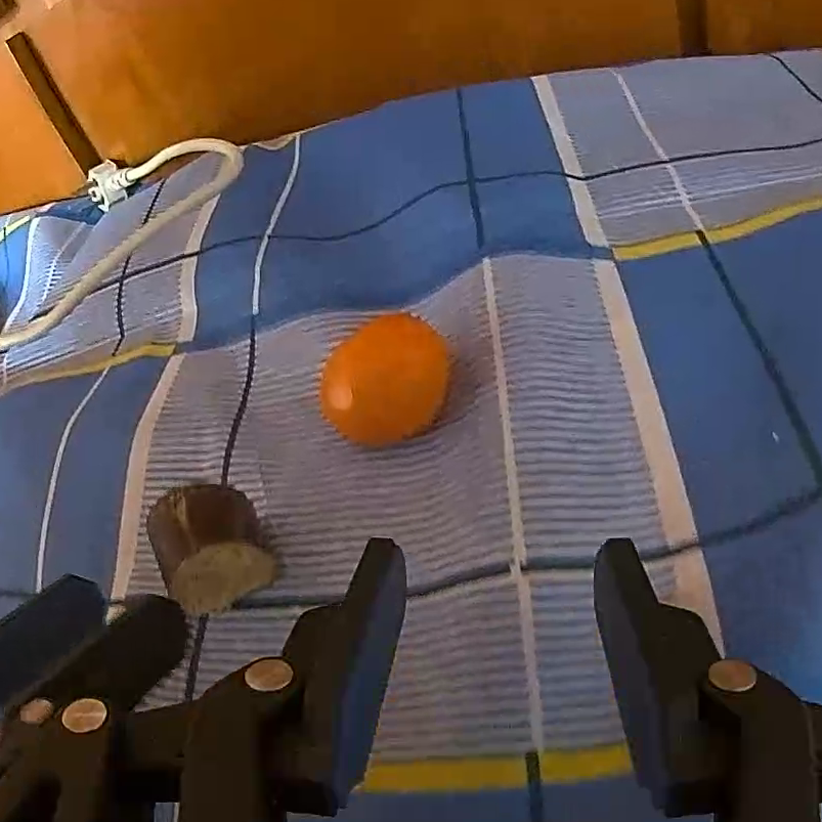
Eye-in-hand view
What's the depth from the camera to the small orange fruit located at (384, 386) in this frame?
The camera is 16.8 centimeters from the small orange fruit located at (384, 386).
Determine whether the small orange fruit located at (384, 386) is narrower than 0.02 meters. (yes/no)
no
